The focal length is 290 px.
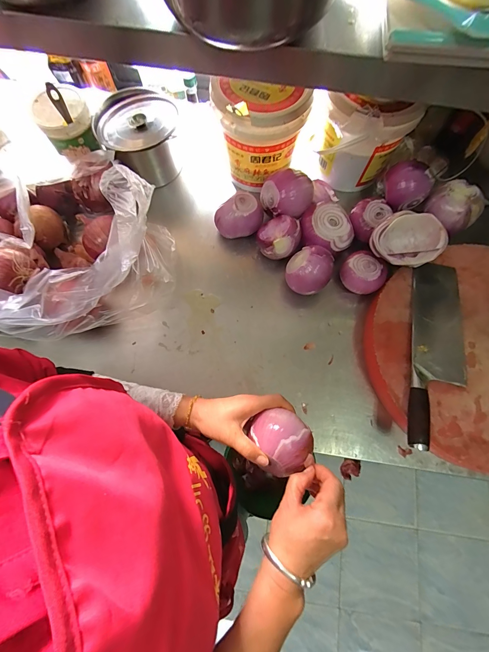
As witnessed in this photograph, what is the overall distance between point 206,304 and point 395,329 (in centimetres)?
35.6

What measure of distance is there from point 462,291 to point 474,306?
0.03 metres

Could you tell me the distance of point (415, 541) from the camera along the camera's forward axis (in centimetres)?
112.3

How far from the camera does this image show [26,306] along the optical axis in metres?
0.41

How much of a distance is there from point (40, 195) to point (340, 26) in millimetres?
588

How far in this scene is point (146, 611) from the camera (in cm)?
14.8

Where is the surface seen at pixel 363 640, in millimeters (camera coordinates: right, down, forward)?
(427, 1126, 1031)

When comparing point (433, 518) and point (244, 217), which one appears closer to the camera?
point (244, 217)

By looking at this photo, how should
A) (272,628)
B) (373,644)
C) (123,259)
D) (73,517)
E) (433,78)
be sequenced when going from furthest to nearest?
(373,644), (433,78), (123,259), (272,628), (73,517)

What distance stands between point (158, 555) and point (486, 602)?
1576 millimetres

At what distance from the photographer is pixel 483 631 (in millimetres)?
1031

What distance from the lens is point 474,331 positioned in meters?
0.52

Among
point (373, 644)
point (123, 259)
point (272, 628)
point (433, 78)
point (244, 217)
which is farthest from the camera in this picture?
point (373, 644)

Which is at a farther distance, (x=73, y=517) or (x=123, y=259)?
(x=123, y=259)

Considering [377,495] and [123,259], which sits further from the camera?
[377,495]

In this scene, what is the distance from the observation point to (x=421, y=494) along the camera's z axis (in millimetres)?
1153

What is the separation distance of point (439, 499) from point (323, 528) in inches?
47.81

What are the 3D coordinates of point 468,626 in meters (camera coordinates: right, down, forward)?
(0.806, 1.081, 1.035)

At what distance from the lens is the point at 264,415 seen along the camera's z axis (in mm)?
381

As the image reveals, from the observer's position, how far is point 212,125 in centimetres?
70.3

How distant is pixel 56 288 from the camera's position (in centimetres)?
38.9

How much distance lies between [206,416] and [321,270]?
0.33 meters

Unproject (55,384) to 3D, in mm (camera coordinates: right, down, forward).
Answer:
(-129, 40, 195)
